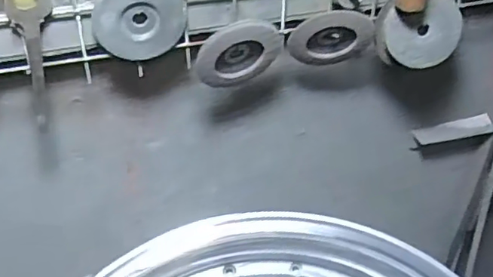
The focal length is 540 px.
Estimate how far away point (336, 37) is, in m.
0.617
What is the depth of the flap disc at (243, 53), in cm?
60.0
